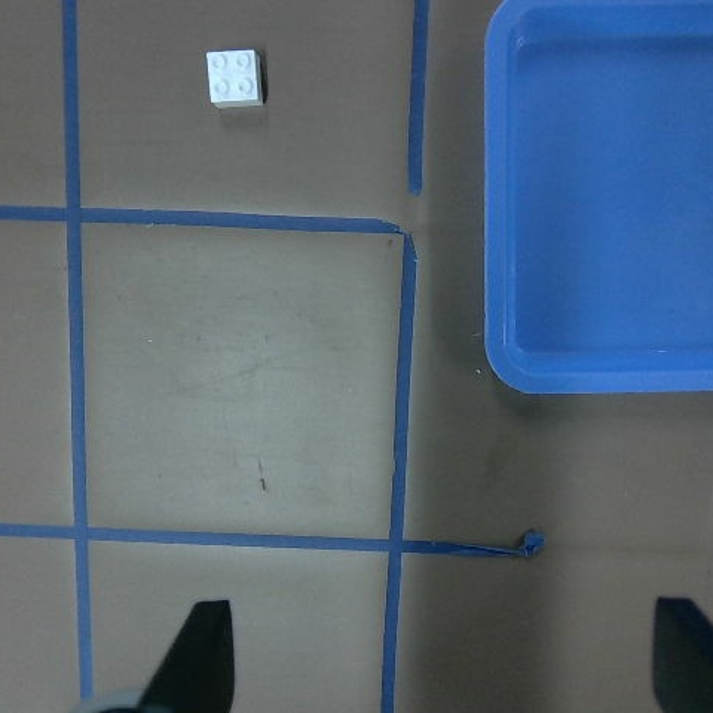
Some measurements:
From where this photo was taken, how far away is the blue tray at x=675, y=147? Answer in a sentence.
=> Looking through the camera, the blue tray at x=675, y=147 is about 19.0 inches away.
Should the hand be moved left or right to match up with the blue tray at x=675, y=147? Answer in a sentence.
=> In this image, the blue tray at x=675, y=147 sits on the gripper's right.
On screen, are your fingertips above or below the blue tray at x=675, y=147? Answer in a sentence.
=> The fingertips appear below the blue tray at x=675, y=147 in the frame.
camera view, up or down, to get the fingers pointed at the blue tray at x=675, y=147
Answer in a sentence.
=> In image space, the end effector points at the blue tray at x=675, y=147 after moving up.
